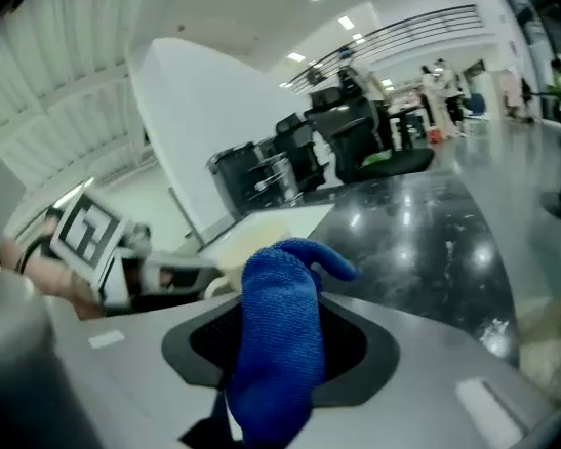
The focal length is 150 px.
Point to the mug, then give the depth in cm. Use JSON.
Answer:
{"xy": [253, 237], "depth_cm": 16.1}

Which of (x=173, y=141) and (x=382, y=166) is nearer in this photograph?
(x=382, y=166)

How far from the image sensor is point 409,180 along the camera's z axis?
296 mm

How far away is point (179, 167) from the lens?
1017 millimetres

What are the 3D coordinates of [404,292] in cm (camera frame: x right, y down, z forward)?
(12.2, 6.9, 12.2)

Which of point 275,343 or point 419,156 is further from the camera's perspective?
point 419,156

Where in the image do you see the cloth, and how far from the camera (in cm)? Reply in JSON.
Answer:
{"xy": [278, 333], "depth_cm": 6.6}

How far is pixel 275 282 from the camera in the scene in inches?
3.11

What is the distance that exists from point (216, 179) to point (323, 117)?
1113mm

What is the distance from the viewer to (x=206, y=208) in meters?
1.166

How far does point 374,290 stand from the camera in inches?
5.62

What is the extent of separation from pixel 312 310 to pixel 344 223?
24.0 cm

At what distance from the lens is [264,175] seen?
5.364 ft

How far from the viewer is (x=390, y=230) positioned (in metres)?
0.206

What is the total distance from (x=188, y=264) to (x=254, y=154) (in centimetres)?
168.0

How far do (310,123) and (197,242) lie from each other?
1.088 m

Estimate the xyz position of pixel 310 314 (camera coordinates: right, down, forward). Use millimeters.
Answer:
(15, 47, 73)

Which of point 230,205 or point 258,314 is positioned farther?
point 230,205

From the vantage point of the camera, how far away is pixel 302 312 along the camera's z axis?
0.072 meters
